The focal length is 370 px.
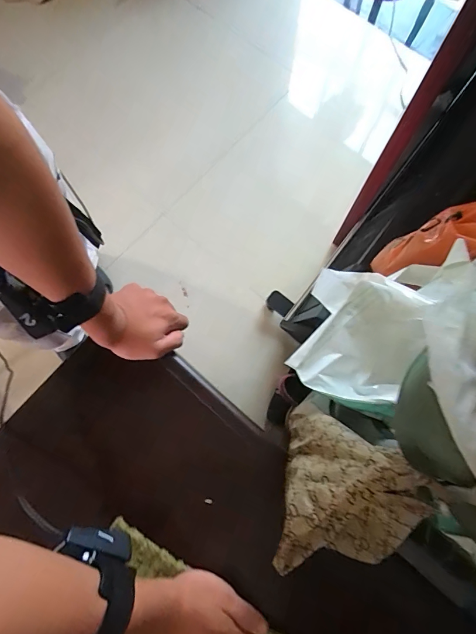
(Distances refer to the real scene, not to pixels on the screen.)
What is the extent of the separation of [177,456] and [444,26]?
177.1cm

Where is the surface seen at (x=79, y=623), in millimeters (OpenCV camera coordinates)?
(-118, 227, 272)

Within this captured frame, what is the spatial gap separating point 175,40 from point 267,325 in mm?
1286

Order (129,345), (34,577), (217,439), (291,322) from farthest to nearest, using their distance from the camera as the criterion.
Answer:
(291,322) → (217,439) → (129,345) → (34,577)

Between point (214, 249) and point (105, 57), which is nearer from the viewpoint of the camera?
point (214, 249)

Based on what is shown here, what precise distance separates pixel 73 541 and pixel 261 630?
20.6 cm

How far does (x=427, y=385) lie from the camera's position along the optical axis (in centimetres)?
23.1

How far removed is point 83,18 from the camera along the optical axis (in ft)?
4.904

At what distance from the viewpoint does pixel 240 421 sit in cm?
43.6

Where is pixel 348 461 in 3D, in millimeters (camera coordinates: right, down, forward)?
(86, 114, 291)

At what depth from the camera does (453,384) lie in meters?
0.215

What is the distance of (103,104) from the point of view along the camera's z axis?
5.620 feet

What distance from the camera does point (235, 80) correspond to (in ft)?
5.170

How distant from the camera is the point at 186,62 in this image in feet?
5.198

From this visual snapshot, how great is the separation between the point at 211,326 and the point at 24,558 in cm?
98.1

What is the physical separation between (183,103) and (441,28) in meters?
1.067

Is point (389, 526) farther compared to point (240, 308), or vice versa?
point (240, 308)

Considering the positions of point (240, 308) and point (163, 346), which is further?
point (240, 308)

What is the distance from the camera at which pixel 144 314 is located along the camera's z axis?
1.421 feet

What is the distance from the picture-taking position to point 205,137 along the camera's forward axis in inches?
69.79

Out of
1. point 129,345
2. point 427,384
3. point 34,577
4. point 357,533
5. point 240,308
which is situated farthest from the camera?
point 240,308

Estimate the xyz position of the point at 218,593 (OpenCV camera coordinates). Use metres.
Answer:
(-0.019, 0.276, 0.368)

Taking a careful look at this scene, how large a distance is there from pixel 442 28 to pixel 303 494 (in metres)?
1.792
